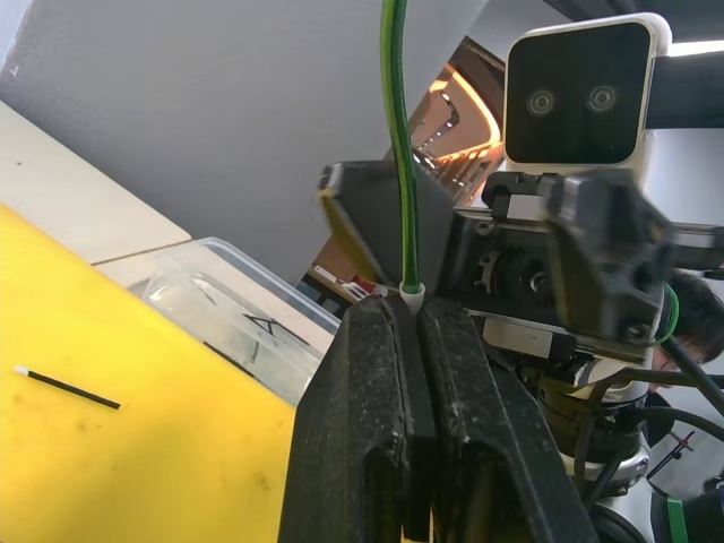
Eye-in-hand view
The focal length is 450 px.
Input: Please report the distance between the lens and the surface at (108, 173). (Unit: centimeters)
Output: Around 69.5 centimeters.
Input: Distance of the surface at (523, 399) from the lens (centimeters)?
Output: About 6.6 centimeters from the camera.
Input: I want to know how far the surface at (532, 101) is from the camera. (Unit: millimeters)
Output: The surface at (532, 101) sits about 145 millimeters away.
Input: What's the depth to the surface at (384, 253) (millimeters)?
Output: 95 millimeters or so.
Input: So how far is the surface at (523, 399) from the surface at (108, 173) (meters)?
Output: Looks like 0.781 meters.
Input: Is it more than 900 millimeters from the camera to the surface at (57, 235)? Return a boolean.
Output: false
